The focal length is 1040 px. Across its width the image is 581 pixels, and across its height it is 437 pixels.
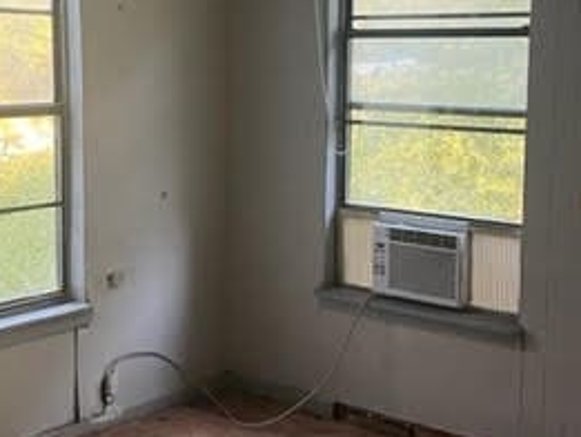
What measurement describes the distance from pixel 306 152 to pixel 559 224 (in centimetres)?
121

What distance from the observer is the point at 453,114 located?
13.9 feet

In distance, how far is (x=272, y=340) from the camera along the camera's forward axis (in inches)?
193

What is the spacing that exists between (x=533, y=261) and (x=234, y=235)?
5.02 feet

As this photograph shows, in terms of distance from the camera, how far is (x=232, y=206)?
496cm

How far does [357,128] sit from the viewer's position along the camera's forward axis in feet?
15.0

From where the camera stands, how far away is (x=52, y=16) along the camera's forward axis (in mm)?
4188

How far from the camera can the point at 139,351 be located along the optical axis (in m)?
4.65

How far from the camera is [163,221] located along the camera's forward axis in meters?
4.67

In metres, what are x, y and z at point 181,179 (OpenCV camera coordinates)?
(-0.50, -0.18, 4.74)

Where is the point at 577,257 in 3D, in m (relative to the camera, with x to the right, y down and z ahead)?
(1.07, 0.14, 3.90)

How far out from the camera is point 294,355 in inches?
190

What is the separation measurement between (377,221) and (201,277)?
94 cm

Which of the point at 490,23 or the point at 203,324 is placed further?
the point at 203,324

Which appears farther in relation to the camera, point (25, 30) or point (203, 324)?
point (203, 324)

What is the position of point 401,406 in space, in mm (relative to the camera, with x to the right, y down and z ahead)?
(474, 801, 4490)

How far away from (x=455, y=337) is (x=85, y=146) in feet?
5.59

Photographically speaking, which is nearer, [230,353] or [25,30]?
[25,30]

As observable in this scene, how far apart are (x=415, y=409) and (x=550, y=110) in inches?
55.1

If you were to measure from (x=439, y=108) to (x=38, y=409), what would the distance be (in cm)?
204

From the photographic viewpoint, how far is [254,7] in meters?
4.72
